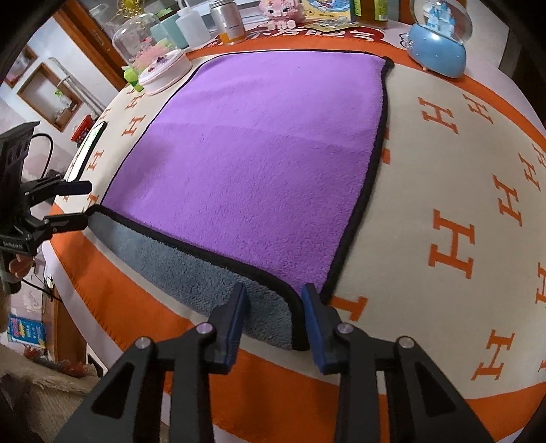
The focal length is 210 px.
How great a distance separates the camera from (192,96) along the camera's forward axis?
0.736ft

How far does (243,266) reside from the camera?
0.429 ft

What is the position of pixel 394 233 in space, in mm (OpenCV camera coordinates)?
(85, 0, 129)

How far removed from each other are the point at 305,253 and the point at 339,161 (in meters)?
0.076

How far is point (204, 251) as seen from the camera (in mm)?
140

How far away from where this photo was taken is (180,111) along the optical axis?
0.219m

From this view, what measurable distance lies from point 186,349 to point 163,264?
0.097 metres

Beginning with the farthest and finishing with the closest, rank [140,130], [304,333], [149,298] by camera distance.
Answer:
1. [140,130]
2. [149,298]
3. [304,333]

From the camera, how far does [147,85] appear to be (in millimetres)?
254

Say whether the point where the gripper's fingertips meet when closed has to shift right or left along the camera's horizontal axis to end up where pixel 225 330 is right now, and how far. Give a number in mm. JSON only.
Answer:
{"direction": "left", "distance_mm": 21}

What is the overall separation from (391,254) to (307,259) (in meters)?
0.059

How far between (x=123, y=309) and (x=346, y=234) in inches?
8.49

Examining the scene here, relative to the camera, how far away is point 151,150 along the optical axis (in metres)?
0.208

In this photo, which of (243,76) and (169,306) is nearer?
(169,306)

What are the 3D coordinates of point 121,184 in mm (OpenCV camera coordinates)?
(-192, -63, 207)

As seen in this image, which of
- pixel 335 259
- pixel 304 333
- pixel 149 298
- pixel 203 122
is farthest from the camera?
pixel 203 122

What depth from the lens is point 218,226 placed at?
0.155m

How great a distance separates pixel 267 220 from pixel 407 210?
10.5 centimetres

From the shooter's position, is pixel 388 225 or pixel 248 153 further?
pixel 248 153

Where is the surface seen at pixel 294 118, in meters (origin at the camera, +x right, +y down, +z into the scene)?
(0.019, -0.106, 0.171)

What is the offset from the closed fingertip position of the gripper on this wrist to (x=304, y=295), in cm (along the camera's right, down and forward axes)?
(1.6, -0.2, -1.9)

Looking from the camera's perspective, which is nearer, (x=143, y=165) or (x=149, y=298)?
(x=149, y=298)

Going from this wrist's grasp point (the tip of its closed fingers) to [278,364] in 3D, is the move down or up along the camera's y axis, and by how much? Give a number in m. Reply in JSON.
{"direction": "down", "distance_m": 0.051}

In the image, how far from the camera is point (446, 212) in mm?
122

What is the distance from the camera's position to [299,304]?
0.369 feet

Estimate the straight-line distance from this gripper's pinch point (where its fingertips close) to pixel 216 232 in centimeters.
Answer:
6.3

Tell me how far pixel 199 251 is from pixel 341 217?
0.101 m
